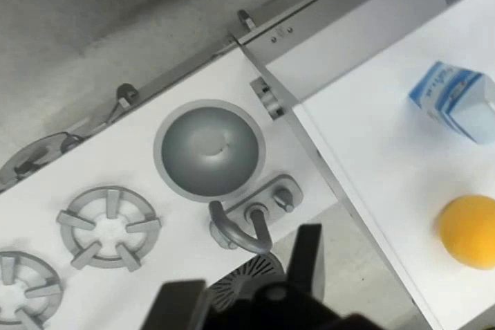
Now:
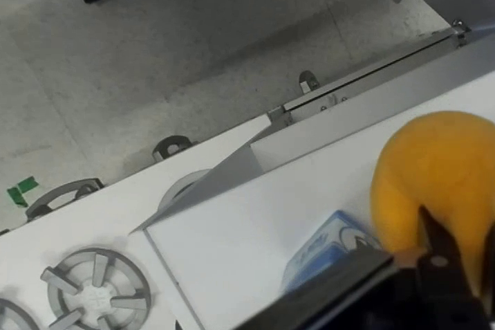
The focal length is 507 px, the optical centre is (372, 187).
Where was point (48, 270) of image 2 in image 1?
[63, 212]
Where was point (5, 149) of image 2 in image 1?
out of view
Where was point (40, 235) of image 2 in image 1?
[39, 187]
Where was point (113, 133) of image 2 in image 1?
[27, 97]
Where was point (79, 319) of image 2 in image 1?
[96, 252]
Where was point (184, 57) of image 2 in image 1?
[92, 10]
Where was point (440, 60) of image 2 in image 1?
out of view
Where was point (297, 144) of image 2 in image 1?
[298, 63]
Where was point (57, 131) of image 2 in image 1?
out of view
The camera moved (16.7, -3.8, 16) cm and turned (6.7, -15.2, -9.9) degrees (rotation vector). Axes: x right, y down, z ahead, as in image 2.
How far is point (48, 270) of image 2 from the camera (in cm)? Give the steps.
Match in image 1: (63, 212)
Lens distortion: small
Corrected for the turn = (63, 212) rotated by (-6.7, 15.2, 9.9) degrees = (219, 229)
Shift in x = 219 − 48 = 171 px
Pixels from centre = 219 − 372 = -153 px
Depth = (focal length × move right − pixels from centre × move ahead) / shift = (507 × 16.7 − (-153) × 16) / 171 = (8466.9 − (-2448)) / 171 = 10914.9 / 171 = 63.8 cm
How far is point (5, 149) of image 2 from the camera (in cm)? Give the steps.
Match in image 1: out of view, so can't triangulate
Depth ≈ 110.3 cm
